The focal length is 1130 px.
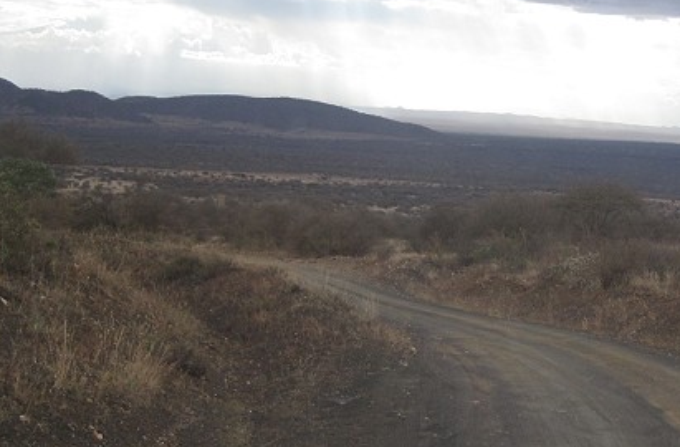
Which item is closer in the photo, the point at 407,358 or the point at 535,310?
the point at 407,358

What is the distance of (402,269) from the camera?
1316 inches

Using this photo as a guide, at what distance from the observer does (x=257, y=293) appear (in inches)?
703

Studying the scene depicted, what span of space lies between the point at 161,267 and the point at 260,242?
83.0 ft

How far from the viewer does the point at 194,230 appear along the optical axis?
4279cm

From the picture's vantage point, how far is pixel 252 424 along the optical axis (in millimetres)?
11278

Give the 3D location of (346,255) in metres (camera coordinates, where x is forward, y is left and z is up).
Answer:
(42.64, -0.27, -1.22)

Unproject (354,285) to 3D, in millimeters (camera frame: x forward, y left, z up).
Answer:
(29580, -403, -1621)

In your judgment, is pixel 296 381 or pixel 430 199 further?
pixel 430 199

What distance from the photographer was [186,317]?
48.4 ft

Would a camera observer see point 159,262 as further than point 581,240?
No

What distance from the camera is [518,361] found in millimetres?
16185

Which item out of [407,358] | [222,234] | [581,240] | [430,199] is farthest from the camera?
[430,199]

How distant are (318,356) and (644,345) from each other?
21.6 ft

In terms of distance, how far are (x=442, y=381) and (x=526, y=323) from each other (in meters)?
8.72

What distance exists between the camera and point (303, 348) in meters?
15.5

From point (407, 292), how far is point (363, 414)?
683 inches

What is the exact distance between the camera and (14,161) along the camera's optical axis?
2916cm

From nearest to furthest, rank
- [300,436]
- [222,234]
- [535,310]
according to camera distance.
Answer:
[300,436] → [535,310] → [222,234]

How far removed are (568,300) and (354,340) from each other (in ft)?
29.7

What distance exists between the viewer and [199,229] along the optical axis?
4382 cm

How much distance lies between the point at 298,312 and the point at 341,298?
3508mm

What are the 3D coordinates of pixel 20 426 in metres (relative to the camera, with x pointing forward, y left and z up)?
(9.00, 2.43, -1.56)
